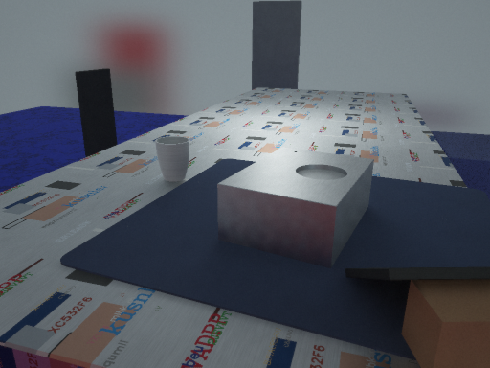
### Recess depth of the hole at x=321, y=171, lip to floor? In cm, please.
0.5 centimetres

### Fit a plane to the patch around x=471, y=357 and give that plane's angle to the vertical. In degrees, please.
0°

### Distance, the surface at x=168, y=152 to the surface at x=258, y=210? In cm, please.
22.1 centimetres

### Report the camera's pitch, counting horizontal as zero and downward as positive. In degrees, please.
20°

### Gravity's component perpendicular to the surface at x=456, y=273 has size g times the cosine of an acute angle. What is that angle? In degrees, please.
59°

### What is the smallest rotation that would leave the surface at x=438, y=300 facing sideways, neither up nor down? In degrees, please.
90°

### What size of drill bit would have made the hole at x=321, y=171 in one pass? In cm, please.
5.4 centimetres

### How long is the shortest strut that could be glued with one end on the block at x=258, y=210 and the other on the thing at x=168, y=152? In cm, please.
13.1 centimetres

